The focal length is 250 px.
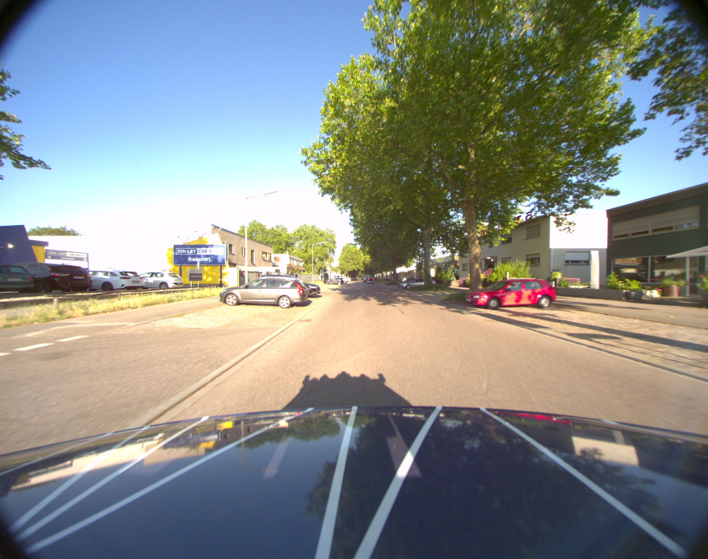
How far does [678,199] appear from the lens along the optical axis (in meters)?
15.2

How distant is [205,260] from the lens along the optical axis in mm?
27649

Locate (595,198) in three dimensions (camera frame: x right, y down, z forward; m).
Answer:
(13.50, -4.69, 13.99)

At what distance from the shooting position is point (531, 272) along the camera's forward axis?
93.8ft

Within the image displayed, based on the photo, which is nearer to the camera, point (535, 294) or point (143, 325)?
point (143, 325)

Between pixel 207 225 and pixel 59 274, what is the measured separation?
20.7 meters

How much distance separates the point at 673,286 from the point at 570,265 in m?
13.6

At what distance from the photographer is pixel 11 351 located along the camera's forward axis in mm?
5355

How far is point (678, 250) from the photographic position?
50.0 ft

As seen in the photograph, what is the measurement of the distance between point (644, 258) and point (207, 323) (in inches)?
1173

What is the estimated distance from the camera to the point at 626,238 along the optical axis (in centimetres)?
1822

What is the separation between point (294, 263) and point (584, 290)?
62.9 meters

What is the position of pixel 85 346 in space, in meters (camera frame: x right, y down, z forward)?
(-6.38, 1.52, 5.87)

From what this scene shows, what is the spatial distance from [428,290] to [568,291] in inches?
424

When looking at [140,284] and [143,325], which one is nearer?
[143,325]

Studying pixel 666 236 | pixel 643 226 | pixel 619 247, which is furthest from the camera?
pixel 619 247

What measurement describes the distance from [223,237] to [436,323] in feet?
107

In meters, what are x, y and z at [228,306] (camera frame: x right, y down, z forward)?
(-6.29, 1.19, 12.29)

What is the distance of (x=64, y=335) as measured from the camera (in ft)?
21.9

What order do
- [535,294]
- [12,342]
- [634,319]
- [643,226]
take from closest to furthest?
[12,342] → [634,319] → [535,294] → [643,226]

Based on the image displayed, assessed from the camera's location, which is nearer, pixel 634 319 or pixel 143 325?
pixel 143 325

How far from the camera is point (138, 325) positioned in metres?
8.05

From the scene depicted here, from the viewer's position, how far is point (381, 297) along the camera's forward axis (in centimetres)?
1813
